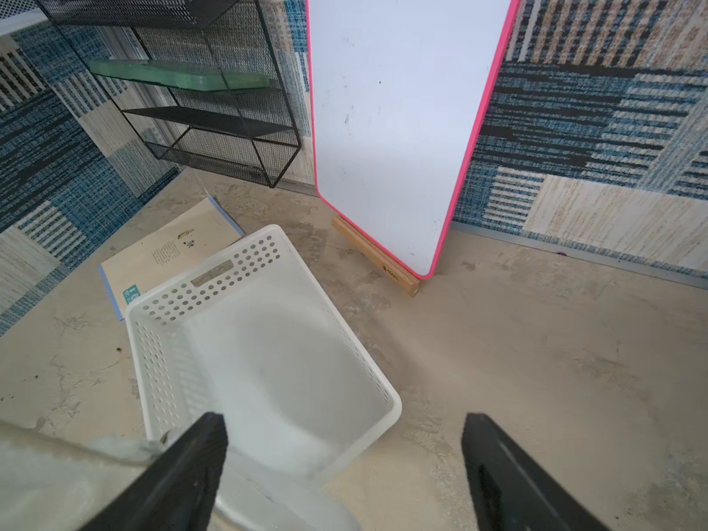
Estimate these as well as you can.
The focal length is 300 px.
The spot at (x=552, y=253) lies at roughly 20.2 inches from the camera.
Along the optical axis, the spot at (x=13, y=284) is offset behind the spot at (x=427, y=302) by 3.4 inches.
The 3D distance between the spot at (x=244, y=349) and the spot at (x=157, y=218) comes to 16.4 inches.
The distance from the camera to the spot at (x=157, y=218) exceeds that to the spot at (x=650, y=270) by 7.4 inches.
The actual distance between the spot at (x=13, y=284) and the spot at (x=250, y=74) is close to 24.2 inches.
